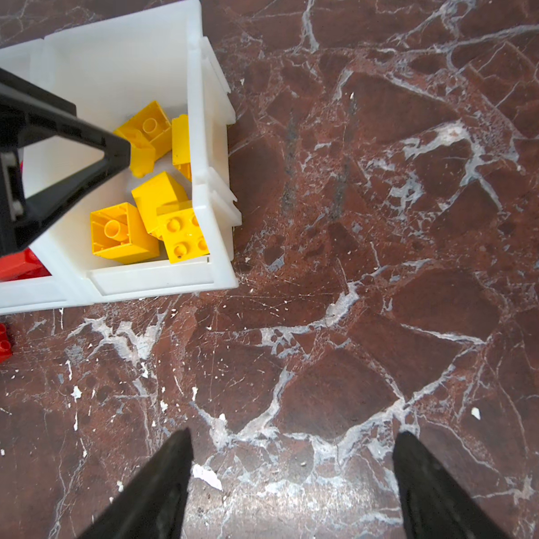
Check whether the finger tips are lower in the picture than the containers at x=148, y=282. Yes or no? Yes
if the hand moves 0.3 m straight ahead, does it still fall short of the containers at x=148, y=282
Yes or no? No
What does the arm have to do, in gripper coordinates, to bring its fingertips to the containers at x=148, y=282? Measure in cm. Left by 10.1 cm / down by 2.1 cm / forward by 13.6 cm
